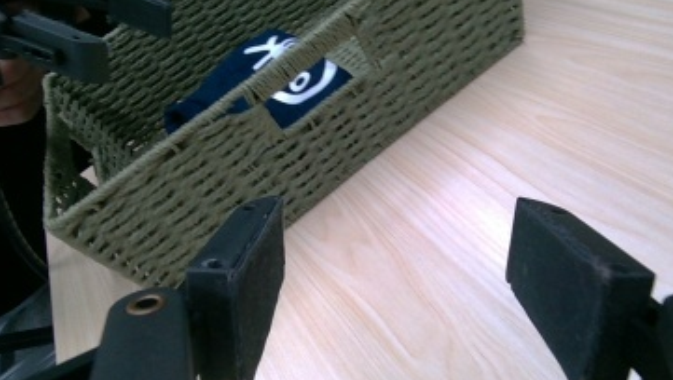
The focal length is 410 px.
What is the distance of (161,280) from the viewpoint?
0.995ft

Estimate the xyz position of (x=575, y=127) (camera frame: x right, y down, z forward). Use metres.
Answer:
(0.174, -0.045, 0.285)

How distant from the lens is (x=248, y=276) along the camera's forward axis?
0.243 feet

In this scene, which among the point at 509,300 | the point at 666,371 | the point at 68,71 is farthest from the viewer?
the point at 509,300

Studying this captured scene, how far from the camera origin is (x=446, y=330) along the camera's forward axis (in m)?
0.238

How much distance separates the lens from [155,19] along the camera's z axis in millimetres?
268

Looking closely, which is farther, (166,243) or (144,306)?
(166,243)

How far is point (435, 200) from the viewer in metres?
0.296

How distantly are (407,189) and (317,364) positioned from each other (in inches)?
5.57

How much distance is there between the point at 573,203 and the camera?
0.828ft

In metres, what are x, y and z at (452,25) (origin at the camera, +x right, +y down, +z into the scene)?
(0.091, -0.129, 0.312)

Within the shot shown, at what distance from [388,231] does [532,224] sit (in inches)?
8.27

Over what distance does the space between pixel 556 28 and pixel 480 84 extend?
0.290ft

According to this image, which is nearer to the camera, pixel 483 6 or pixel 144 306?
pixel 144 306

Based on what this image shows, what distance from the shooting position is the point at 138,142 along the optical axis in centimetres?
49.9

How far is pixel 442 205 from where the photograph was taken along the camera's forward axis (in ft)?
0.954

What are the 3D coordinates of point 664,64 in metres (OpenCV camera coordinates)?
(0.243, -0.093, 0.286)

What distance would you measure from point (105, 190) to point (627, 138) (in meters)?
0.338

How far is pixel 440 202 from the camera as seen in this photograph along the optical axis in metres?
0.293

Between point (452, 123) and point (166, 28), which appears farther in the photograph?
point (452, 123)

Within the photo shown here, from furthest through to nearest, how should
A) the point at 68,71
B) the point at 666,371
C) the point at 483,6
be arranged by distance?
the point at 483,6
the point at 68,71
the point at 666,371

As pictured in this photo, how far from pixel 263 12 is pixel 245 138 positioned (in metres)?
0.279

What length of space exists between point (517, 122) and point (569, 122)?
0.036 meters
